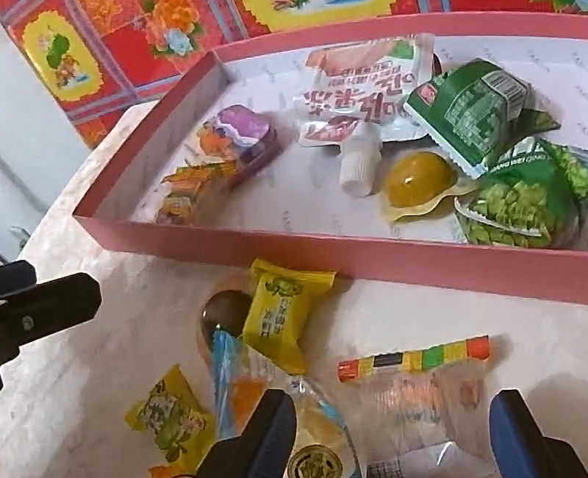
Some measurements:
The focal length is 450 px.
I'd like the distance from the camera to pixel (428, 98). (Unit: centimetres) 18.1
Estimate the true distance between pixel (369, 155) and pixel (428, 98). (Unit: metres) 0.037
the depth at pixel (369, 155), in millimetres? 199
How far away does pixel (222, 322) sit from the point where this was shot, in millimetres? 173
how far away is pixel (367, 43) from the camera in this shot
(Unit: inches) 8.9
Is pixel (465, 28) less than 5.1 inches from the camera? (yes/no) No.
